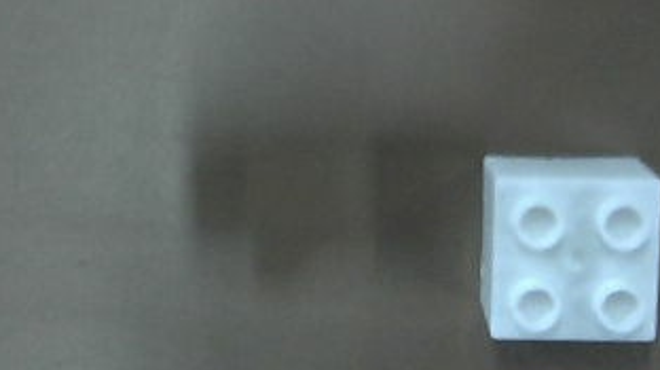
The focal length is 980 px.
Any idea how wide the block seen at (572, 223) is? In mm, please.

32

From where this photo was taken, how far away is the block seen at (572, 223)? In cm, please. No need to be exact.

18

